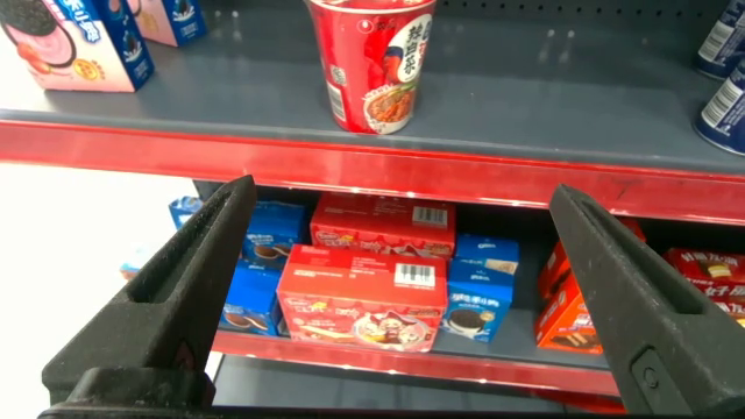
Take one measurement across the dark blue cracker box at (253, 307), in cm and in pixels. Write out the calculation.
Physical size ~ 10.7 cm
Endpoints: (248, 331), (263, 270)
Apparent size = sqrt((263 - 248)**2 + (331 - 270)**2) = 63 px
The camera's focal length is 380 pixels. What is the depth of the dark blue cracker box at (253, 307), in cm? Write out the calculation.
Distance = focal length * physical size / apparent size = 380 * 10.7 / 63 = 64.5 cm
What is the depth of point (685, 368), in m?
0.07
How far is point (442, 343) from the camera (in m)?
0.65
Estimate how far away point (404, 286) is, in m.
0.54
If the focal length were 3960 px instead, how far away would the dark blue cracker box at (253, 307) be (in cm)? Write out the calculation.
Distance = focal length * physical size / apparent size = 3960 * 10.7 / 63 = 672.6 cm
